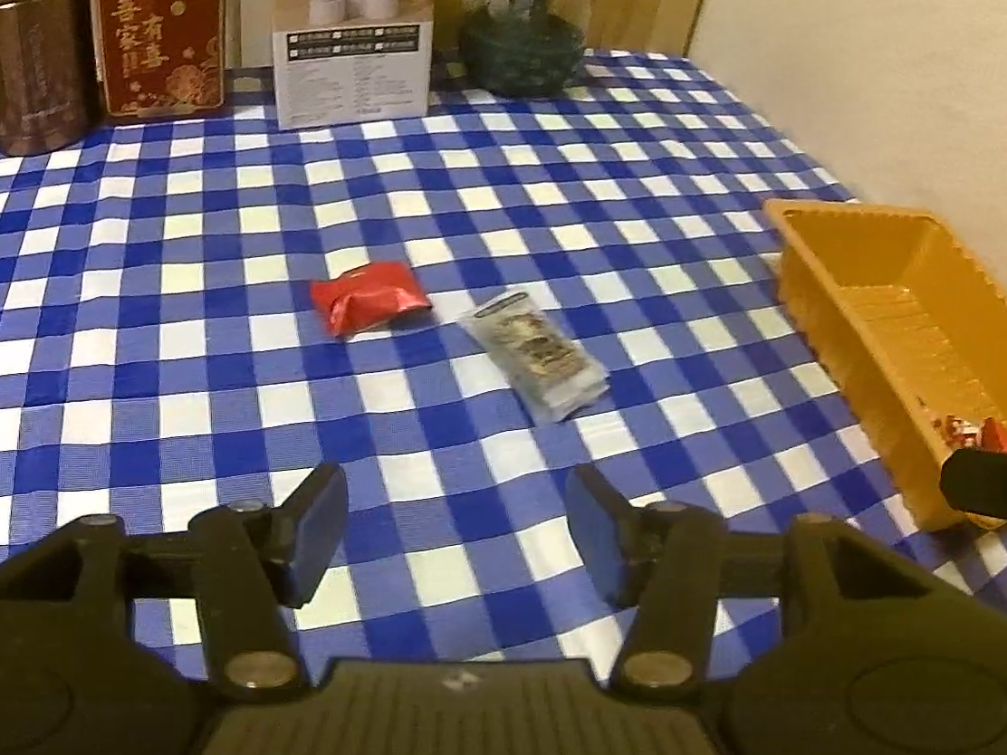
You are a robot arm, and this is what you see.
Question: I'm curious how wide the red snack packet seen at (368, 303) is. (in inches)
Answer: roughly 1.5 in

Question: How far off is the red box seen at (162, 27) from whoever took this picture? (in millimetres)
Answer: Estimated at 481 mm.

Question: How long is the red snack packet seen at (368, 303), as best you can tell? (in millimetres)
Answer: 61 mm or so.

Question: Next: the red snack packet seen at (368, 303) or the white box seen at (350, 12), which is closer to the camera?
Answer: The red snack packet is nearer.

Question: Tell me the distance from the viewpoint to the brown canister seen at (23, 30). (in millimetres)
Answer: 418 mm, roughly.

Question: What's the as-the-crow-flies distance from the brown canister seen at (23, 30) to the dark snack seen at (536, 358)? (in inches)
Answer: roughly 18.0 in

